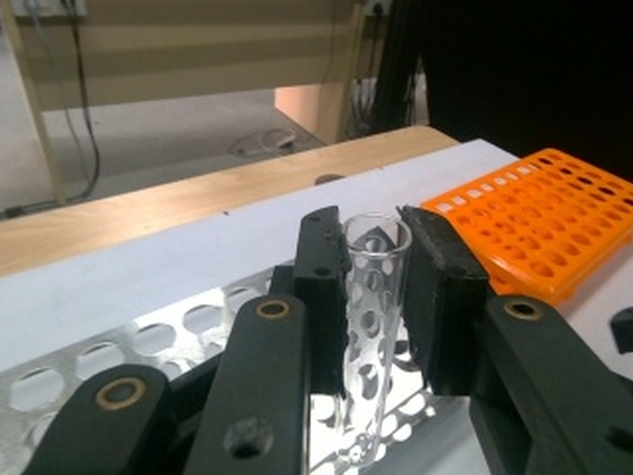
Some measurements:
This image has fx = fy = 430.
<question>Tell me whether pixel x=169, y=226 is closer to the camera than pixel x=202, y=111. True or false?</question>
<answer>True</answer>
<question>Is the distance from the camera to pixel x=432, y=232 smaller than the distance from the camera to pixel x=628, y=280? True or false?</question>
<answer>True</answer>
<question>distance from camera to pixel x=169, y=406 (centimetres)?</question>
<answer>About 6.2 cm</answer>
